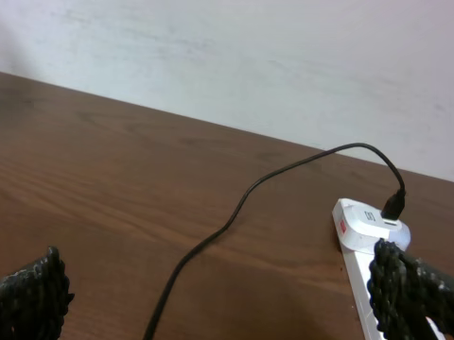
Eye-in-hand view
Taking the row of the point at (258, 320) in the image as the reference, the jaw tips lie above it.
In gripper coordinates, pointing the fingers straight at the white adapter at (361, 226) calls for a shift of 6.1 inches to the right and 4.6 inches down.
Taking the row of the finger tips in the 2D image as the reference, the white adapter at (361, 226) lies above it.
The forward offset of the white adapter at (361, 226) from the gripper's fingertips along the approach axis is 7.7 inches.
